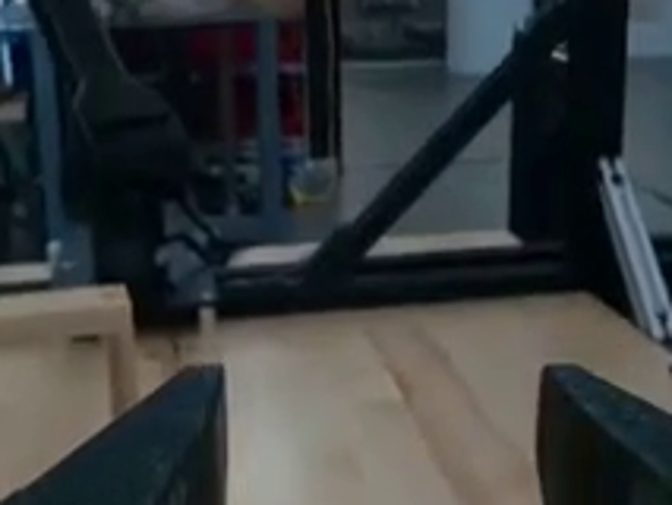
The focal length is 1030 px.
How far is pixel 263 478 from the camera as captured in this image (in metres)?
0.553

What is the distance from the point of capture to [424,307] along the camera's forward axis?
80.8 centimetres

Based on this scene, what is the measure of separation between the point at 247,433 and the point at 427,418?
0.108 metres

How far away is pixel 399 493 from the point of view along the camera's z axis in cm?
53.2

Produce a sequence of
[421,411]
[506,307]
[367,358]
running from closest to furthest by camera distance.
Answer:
[421,411] → [367,358] → [506,307]

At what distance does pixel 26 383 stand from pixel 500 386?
312 millimetres

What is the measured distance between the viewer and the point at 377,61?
4.683 metres

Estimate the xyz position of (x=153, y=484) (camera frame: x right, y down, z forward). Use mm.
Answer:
(-14, 17, 77)

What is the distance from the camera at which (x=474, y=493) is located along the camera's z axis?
531mm

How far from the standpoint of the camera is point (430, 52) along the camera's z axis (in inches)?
185.24

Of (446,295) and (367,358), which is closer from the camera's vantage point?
(367,358)

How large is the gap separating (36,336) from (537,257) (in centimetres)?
62.5

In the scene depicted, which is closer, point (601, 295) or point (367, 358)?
point (367, 358)

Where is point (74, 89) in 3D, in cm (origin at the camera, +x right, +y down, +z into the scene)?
(-18.4, -11.4, 71.1)

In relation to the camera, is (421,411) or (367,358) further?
(367,358)

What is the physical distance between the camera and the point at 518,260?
881 millimetres

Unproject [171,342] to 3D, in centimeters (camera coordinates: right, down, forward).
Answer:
(-12.1, 6.6, 74.6)

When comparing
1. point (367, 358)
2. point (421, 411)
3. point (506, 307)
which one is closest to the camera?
point (421, 411)

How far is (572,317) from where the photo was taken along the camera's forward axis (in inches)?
30.94

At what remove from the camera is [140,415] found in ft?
0.300

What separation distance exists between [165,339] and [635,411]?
0.679m

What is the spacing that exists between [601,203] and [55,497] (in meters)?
0.777

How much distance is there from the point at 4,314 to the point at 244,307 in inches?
19.17
